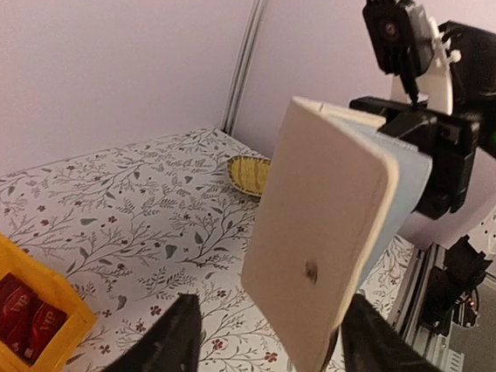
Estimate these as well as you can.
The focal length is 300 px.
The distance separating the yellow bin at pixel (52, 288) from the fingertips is 12.9in.
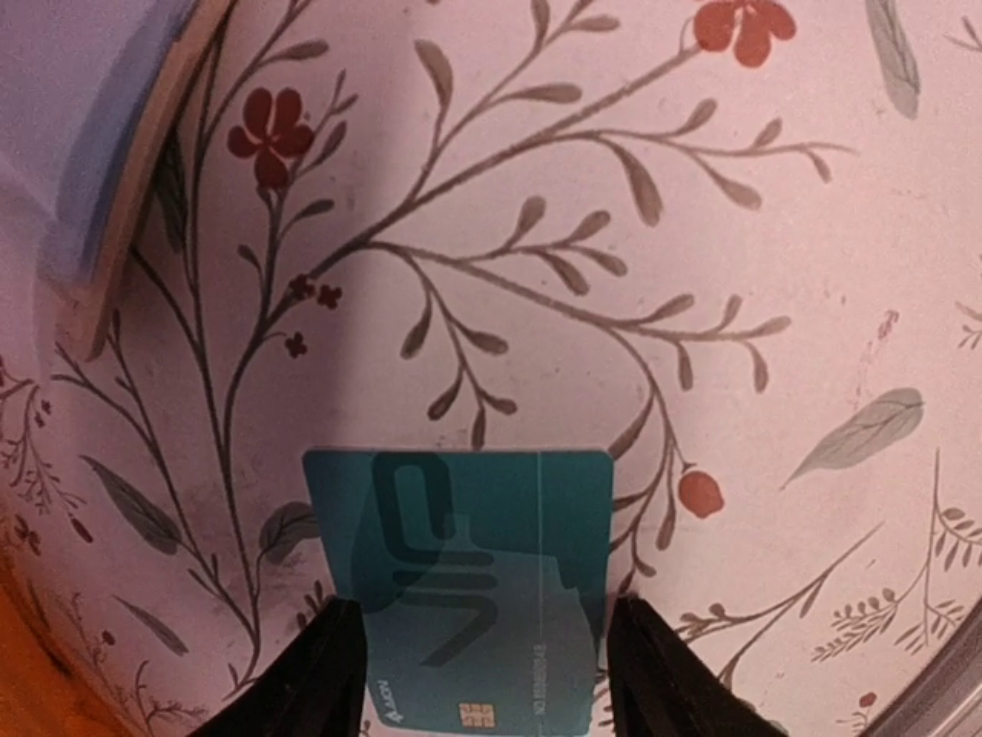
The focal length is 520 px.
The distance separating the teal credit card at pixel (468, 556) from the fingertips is 0.7in.
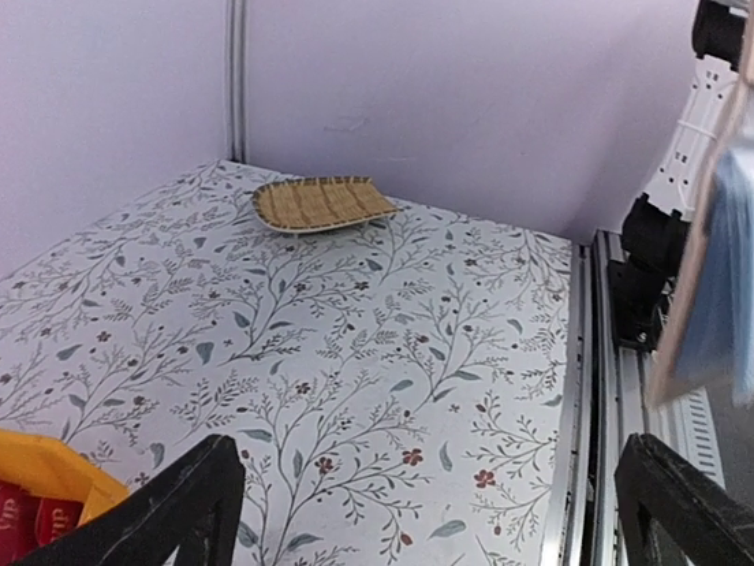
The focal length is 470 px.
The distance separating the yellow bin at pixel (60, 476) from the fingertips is 12.7in.
